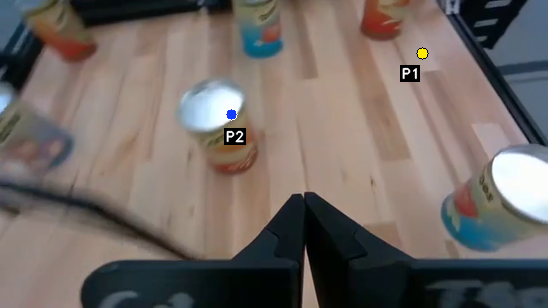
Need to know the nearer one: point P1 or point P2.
point P2
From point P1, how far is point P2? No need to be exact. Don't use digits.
thirteen inches
